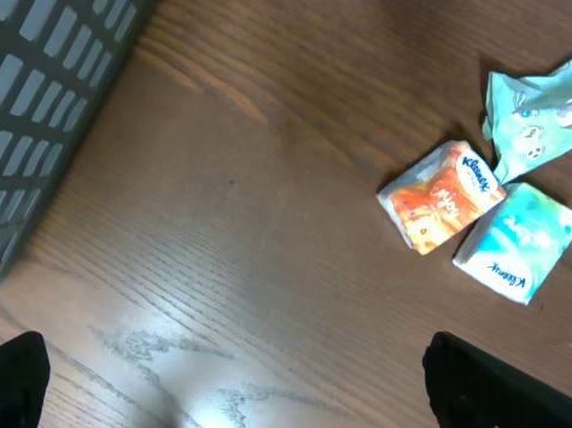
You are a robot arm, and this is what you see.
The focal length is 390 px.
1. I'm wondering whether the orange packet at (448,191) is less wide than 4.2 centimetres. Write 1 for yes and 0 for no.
0
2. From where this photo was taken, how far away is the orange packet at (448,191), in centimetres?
Around 27.1 centimetres.
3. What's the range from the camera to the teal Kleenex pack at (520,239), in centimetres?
It's about 27.2 centimetres away.
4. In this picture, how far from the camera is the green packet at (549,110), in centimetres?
26.1 centimetres, roughly.
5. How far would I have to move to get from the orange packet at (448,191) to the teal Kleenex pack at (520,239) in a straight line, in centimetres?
Roughly 6.2 centimetres.
